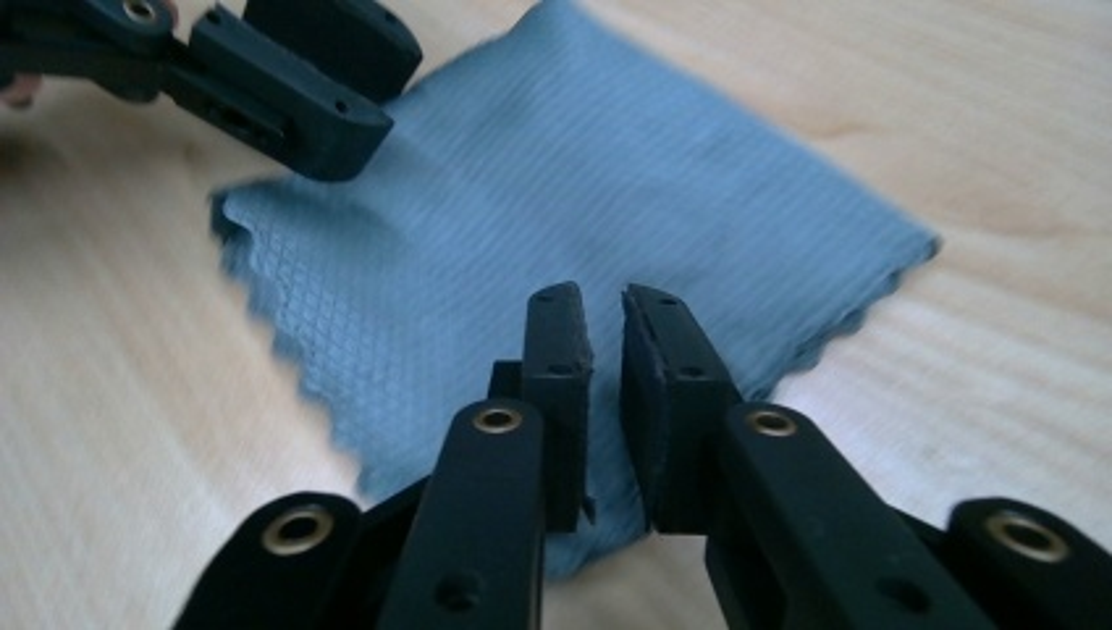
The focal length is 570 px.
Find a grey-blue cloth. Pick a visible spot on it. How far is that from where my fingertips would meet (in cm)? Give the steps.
Where the fingertips would meet: at (600, 348), depth ≈ 11.2 cm
Grey-blue cloth: at (570, 166), depth ≈ 13.1 cm
Ahead = object depth − fingertip depth = 13.1 − 11.2 = 1.9 cm
Right of the fingertips ≈ -0.5 cm
Down from the fingertips ≈ -4.0 cm
Distance = √(ahead² + right² + down²) = √(1.9² + (-0.5)² + (-4.0)²) = 4.5 cm
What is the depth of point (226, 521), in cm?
11.7
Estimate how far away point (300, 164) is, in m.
0.130
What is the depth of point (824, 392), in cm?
11.3
